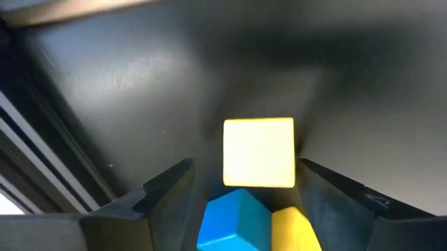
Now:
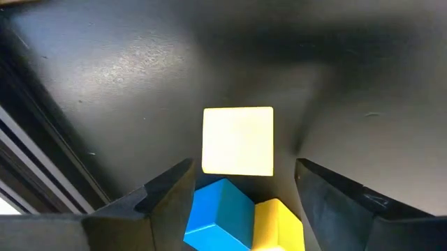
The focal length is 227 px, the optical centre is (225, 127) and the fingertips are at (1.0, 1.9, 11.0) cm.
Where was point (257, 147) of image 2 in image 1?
[278, 158]
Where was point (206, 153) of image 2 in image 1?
[227, 165]
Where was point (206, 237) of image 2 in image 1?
[226, 247]
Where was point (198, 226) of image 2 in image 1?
[218, 237]
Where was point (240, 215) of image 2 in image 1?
[258, 225]
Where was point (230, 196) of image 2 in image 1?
[247, 207]
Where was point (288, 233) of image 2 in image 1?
[306, 241]
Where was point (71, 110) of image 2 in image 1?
[87, 119]
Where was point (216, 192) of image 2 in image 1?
[234, 202]
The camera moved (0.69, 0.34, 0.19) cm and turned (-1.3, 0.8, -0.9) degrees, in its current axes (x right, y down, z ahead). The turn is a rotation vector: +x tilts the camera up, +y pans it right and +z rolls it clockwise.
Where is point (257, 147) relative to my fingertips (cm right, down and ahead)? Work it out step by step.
Match in image 1: (278, 158)
Lens distortion: small
With the camera's turn undone = (278, 158) rotated by (1.3, -0.8, 0.9) degrees = (274, 153)
Disparity in x = 274 − 257 = 17 px
Pixels from centre = 274 − 225 = 49 px
Depth = (focal length × move right − pixels from centre × move ahead) / disparity = (227 × 0.69 − 49 × 0.19) / 17 = (156.63 − 9.31) / 17 = 147.32 / 17 = 8.7 cm
Right of the camera = (x − centre x) × depth / focal length = (257 − 225) × 8.7 / 227 = 1.2 cm
Down from the camera = (y − centre y) × depth / focal length = (147 − 127) × 8.7 / 227 = 0.8 cm
Offset = (right, down, depth) − fingertips = (1.2, 0.8, 8.7) − (1.0, 1.9, 11.0) = (0.2, -1.1, -2.3) cm
If I closed now, would that point be between the fingertips? no
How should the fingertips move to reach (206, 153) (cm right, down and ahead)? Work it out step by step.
Match in image 1: (227, 165)
Lens distortion: small
With the camera's turn undone = (227, 165) rotated by (1.3, -0.8, 0.9) degrees = (223, 160)
Disparity in x = 223 − 206 = 17 px
Pixels from centre = 223 − 225 = -2 px
Depth = (focal length × move right − pixels from centre × move ahead) / disparity = (227 × 0.69 − (-2) × 0.19) / 17 = (156.63 − (-0.38)) / 17 = 157.01 / 17 = 9.2 cm
Right of the camera = (x − centre x) × depth / focal length = (206 − 225) × 9.2 / 227 = -0.8 cm
Down from the camera = (y − centre y) × depth / focal length = (153 − 127) × 9.2 / 227 = 1.1 cm
Offset = (right, down, depth) − fingertips = (-0.8, 1.1, 9.2) − (1.0, 1.9, 11.0) = (-1.8, -0.8, -1.8) cm
If I closed now, would that point be between the fingertips? maybe
